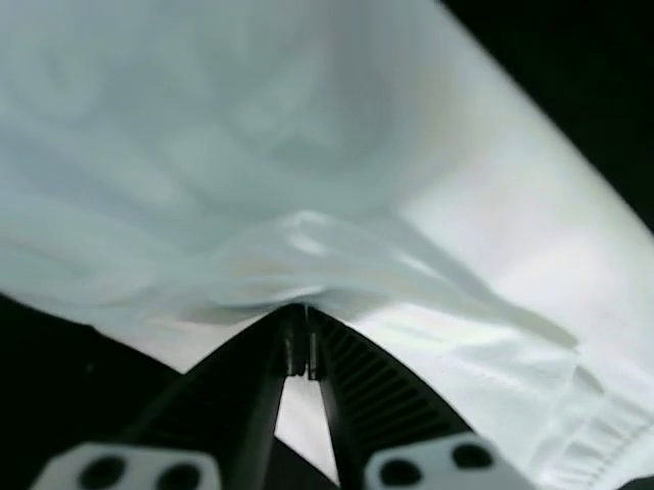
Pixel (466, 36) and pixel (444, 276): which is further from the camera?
pixel (444, 276)
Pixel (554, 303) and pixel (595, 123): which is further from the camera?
pixel (554, 303)
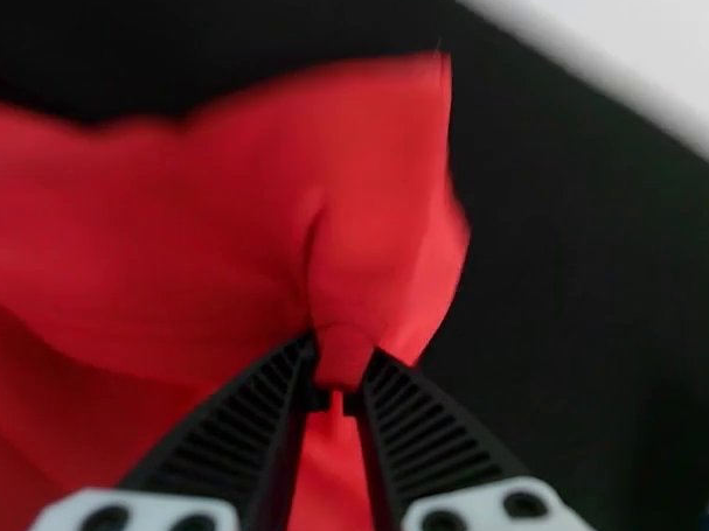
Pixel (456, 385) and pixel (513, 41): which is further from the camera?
pixel (513, 41)
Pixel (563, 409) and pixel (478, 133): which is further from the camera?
pixel (478, 133)
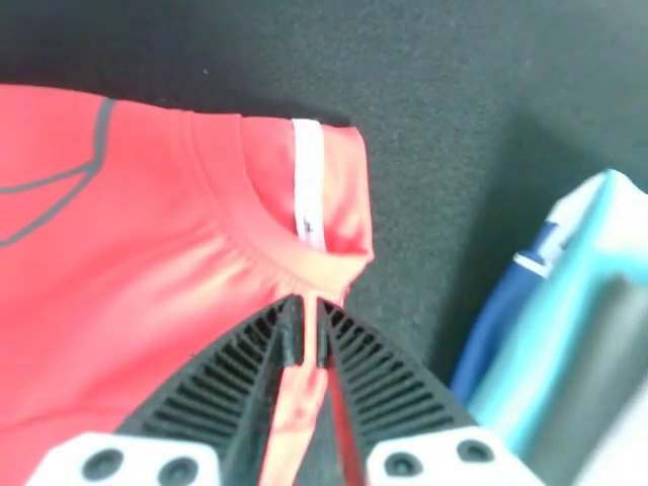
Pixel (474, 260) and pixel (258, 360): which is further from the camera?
pixel (474, 260)
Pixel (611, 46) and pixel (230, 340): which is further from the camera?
pixel (611, 46)
